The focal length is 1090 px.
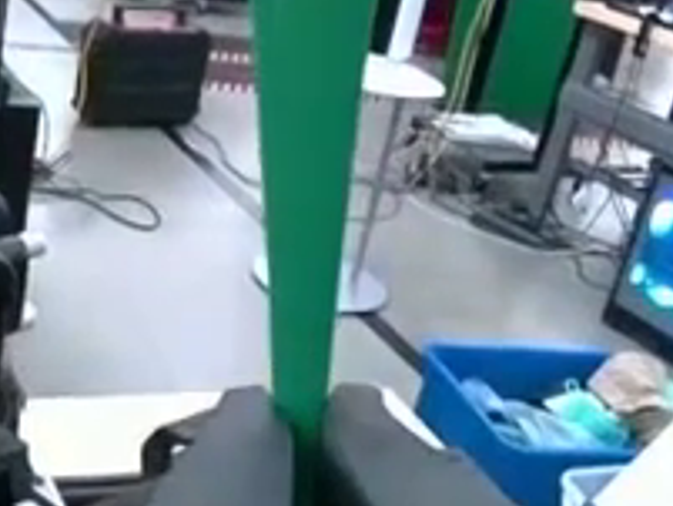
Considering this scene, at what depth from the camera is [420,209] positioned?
13.863ft

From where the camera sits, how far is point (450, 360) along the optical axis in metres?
2.647

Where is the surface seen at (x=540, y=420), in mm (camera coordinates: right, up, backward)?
(441, -372, -2503)

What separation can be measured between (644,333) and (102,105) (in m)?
2.165

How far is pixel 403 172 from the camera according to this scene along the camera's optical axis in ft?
14.608

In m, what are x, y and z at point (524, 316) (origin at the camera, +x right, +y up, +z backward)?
(0.564, -0.197, -3.489)

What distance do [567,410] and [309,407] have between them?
2.550 metres

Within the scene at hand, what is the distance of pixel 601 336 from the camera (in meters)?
3.459

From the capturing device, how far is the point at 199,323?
2.908 m

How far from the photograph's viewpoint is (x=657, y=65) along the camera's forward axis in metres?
4.204

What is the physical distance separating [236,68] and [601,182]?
5.420 ft

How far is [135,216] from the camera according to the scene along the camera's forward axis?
137.81 inches

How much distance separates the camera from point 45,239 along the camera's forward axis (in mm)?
3169

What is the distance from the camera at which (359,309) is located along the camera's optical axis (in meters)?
3.219

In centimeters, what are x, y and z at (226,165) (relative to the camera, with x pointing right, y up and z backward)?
(-43.5, 33.5, -417.5)
